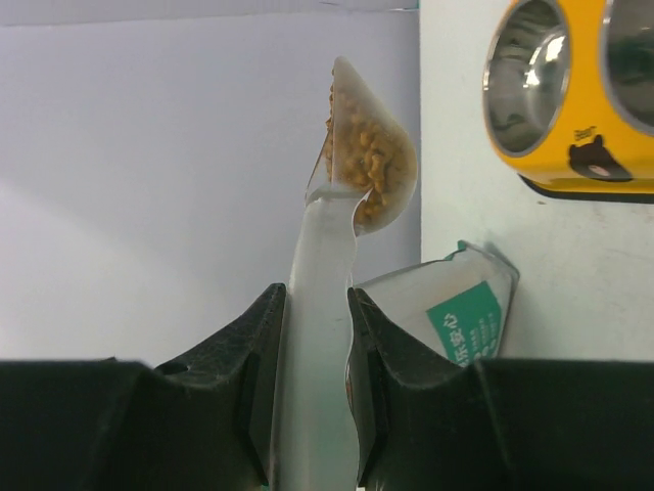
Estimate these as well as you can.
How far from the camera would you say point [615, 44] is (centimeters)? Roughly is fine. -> 26 centimeters.
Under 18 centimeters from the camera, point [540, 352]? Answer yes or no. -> No.
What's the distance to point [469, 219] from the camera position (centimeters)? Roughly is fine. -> 59 centimeters.
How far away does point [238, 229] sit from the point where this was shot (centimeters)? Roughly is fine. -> 84 centimeters.
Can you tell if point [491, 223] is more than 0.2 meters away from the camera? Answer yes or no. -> Yes.
